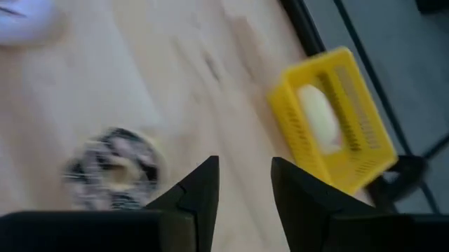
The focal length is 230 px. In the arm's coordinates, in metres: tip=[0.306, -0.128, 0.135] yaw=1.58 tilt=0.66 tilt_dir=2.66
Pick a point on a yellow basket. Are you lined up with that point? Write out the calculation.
Yellow basket: at (348, 168)
Going straight down, the gripper lands at: (186, 172)
Offset right in the picture ≈ 0.212 m
Offset up in the picture ≈ 0.006 m
Picture right, in the arm's axes = (cos(yaw), sin(yaw)) = (cos(1.58), sin(1.58)) = (-0.009, 1.000)
Picture up, in the arm's axes = (-sin(yaw), cos(yaw)) = (-1.000, -0.009)
Move = offset right × picture right + offset up × picture up = 0.212 × (-0.009, 1.000) + 0.006 × (-1.000, -0.009) = (-0.008, 0.212) m
Target = tip + move = (0.306, -0.128) + (-0.008, 0.212) = (0.298, 0.084) m
Distance to move = √((-0.008)² + 0.212²) = 0.212 m
Lined up (within 0.02 m)? 0.212 ≥ 0.02, so no
